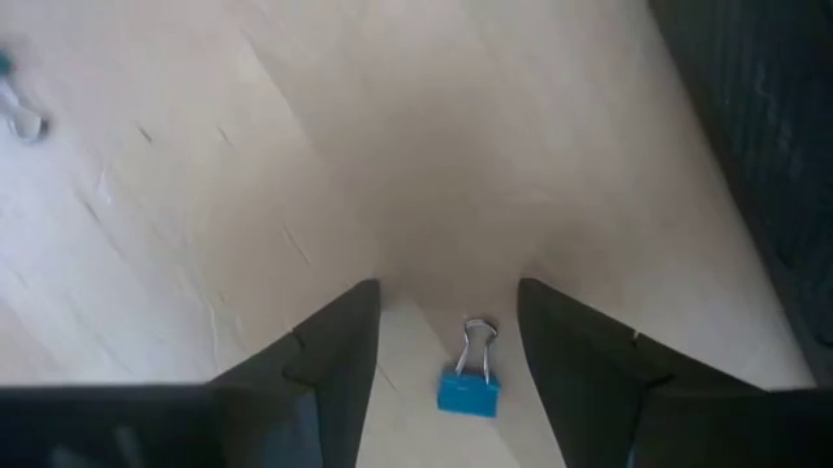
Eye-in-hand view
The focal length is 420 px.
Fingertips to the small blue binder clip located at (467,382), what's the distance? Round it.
Roughly 2cm

